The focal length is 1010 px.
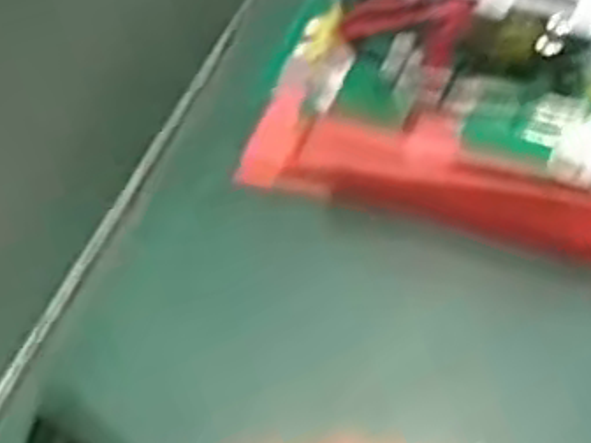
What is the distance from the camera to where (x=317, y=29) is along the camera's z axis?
50.4 centimetres

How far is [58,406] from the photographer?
44.6 centimetres

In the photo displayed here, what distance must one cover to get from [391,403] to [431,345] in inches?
1.31

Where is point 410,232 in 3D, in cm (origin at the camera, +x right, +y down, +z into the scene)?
(6.0, 0.6, 52.4)

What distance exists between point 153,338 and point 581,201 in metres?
0.215

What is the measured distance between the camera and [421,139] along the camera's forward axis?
0.476 meters

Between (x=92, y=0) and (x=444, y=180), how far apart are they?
1.796ft

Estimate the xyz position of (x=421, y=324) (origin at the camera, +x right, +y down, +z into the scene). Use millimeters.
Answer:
(62, 51, 503)

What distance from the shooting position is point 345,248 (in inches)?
20.79

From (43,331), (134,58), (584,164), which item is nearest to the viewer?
(584,164)

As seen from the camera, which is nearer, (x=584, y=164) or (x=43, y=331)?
(x=584, y=164)

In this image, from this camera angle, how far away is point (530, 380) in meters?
0.477

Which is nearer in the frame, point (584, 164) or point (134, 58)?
point (584, 164)

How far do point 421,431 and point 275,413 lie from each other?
69mm

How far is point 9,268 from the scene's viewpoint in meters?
0.873

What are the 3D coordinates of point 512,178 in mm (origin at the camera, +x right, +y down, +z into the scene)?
(100, -19, 458)

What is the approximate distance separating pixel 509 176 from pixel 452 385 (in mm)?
105

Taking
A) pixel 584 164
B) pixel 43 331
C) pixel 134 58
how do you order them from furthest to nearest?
pixel 134 58
pixel 43 331
pixel 584 164

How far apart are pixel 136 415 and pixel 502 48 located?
239mm

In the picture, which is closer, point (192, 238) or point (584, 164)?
point (584, 164)

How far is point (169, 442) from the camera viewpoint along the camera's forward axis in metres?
0.485

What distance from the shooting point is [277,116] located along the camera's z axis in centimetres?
53.4

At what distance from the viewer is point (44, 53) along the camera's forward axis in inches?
35.99
